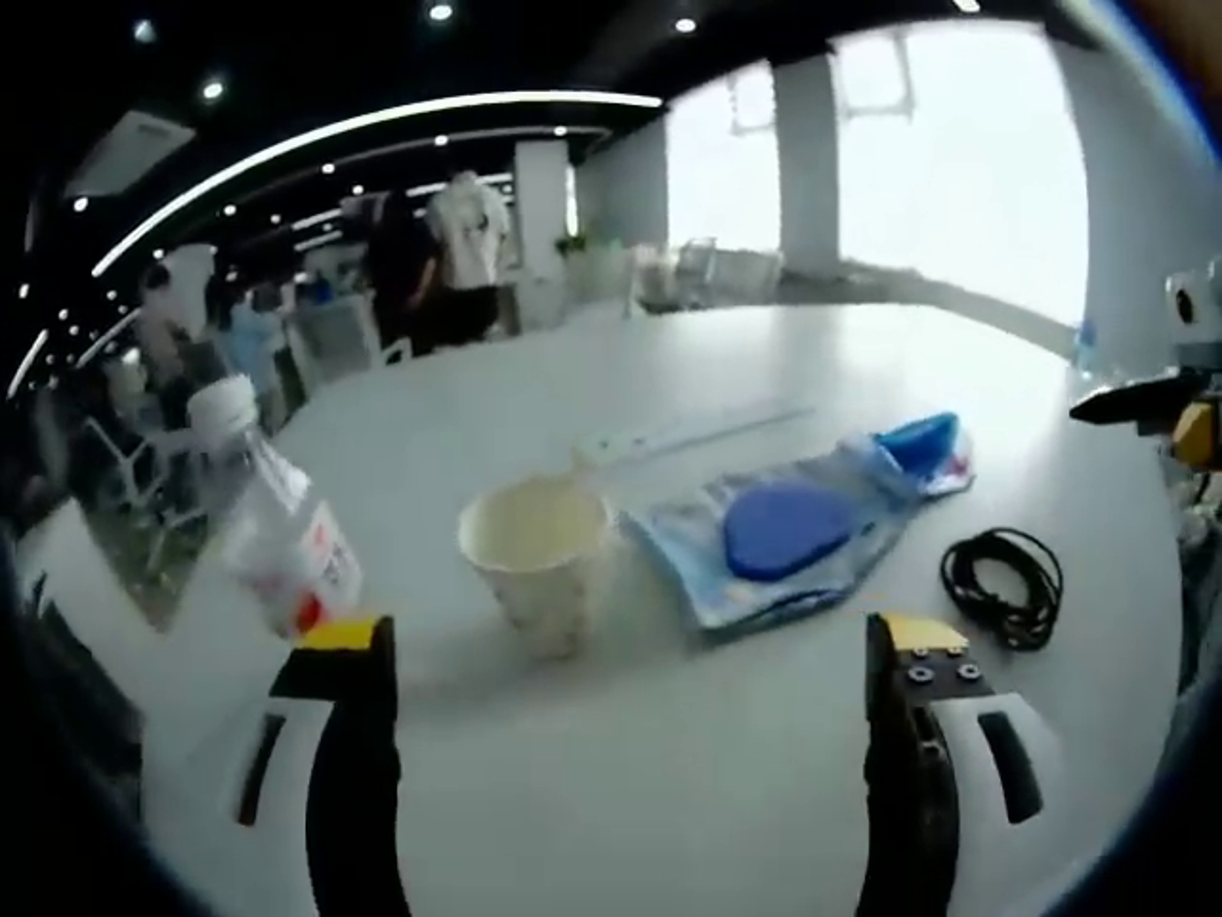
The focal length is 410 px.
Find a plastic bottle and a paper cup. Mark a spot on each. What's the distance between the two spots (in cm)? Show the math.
Plastic bottle: pixel (287, 549), depth ≈ 11.5 cm
Paper cup: pixel (531, 535), depth ≈ 18.8 cm
Difference across the image ≈ 8.9 cm
Depth difference = 18.8 − 11.5 = 7.3 cm
Total distance = √(difference across the image² + depth difference²) = √(8.9² + 7.3²) = 11.5 cm
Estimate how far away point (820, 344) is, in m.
0.732
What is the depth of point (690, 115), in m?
3.073
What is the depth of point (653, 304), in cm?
287.1
